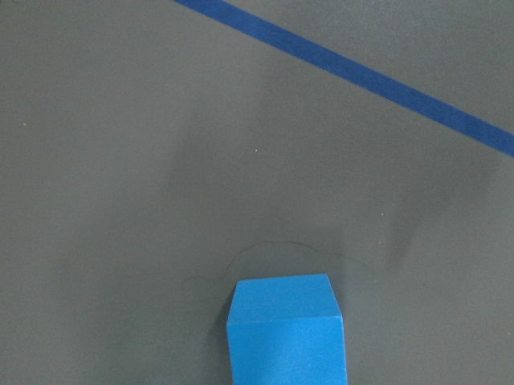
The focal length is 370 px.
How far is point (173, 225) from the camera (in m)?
0.21
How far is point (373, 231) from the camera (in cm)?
20.4
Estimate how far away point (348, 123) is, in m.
0.20
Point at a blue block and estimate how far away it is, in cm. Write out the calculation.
Location: (284, 324)
Edges: (228, 337), (342, 328)
Apparent size = √((342 − 228)² + (337 − 328)²) = 114 px
Actual size ≈ 4.9 cm
Depth = focal length × actual size / apparent size = 370 × 4.9 / 114 = 15.9 cm
